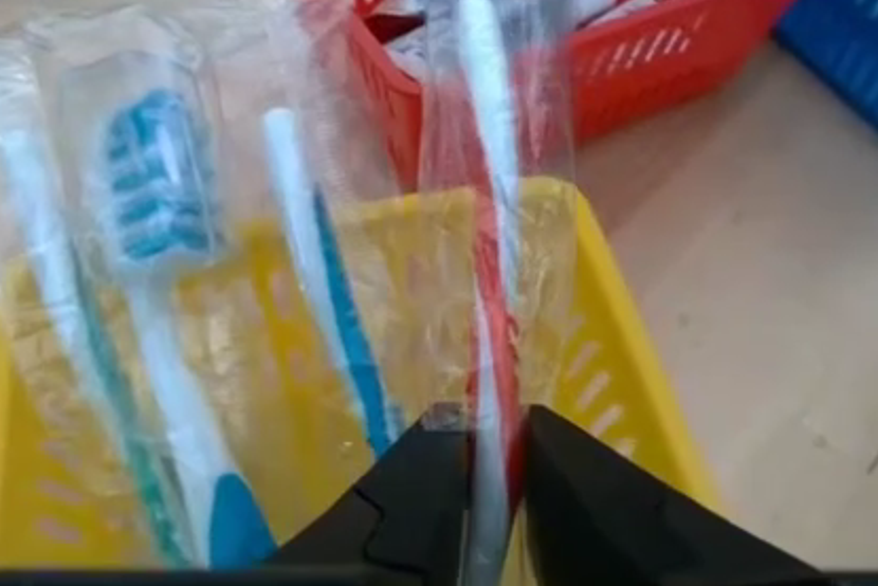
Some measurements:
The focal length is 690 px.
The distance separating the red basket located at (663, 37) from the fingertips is 134 millimetres.
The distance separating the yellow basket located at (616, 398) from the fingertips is 26 millimetres.
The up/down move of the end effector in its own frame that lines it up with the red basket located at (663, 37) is 65 millimetres up.
